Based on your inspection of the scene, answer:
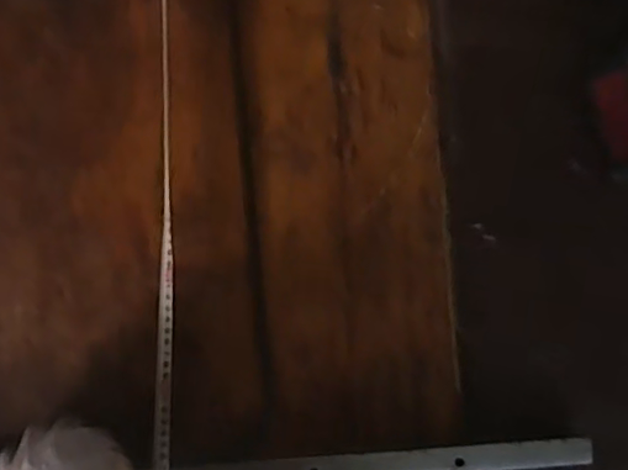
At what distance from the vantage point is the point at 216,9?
26.92 inches

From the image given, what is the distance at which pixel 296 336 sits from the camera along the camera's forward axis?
0.660 m

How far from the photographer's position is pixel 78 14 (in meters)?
0.665

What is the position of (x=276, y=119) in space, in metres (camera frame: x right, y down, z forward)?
(-0.038, -0.107, 0.682)

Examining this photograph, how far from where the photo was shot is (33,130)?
25.29 inches

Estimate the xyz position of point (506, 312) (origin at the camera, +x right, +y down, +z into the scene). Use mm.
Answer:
(176, 76, 690)

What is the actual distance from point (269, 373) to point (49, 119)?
1.029 feet

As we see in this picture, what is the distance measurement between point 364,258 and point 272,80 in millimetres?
189

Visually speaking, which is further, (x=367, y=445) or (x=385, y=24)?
(x=385, y=24)

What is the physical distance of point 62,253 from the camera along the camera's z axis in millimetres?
629

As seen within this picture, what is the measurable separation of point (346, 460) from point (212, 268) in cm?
21.4

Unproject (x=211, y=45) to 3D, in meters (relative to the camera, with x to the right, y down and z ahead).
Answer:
(-0.099, -0.175, 0.678)

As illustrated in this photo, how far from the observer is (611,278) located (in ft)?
2.325

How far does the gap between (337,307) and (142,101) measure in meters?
0.264

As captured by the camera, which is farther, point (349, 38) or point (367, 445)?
point (349, 38)

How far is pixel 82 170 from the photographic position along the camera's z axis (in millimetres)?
641

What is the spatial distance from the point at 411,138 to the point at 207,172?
19.4cm

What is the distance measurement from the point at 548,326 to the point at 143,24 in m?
0.472

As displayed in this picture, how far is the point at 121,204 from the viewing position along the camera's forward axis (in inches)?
25.31

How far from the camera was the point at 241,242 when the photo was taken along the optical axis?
25.97 inches
